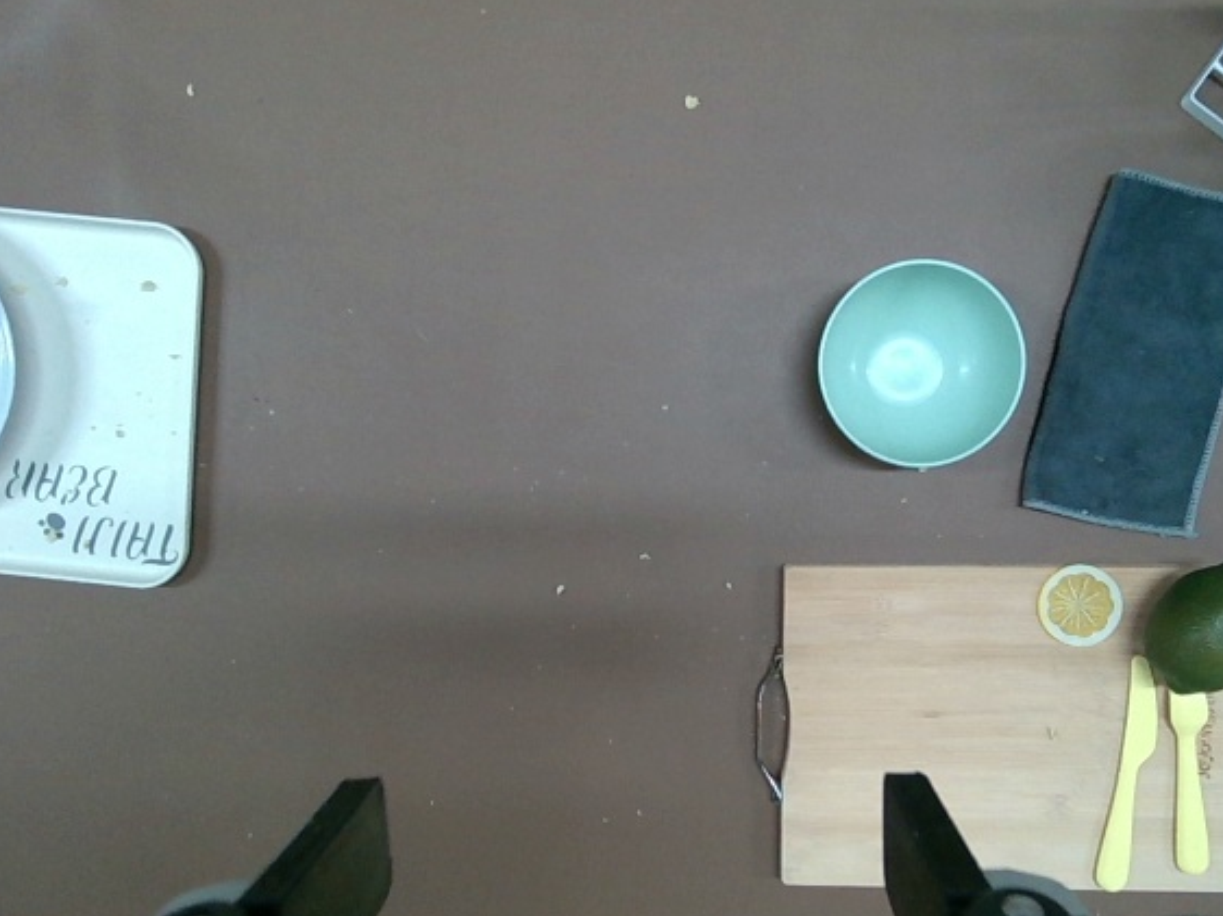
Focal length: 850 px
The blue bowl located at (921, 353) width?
13.2cm.
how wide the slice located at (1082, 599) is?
5.8cm.
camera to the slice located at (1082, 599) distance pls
58.5cm.
